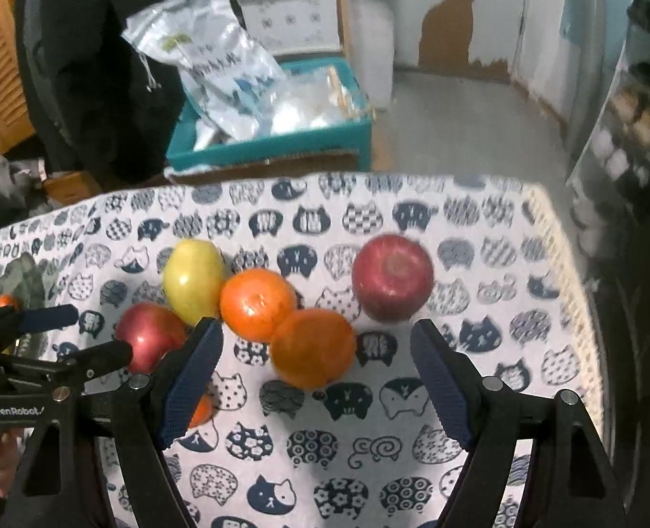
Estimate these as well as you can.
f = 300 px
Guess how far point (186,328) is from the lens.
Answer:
Around 9.9 inches.
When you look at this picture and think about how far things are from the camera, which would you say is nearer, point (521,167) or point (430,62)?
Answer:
Point (521,167).
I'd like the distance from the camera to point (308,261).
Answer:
Around 11.7 inches.
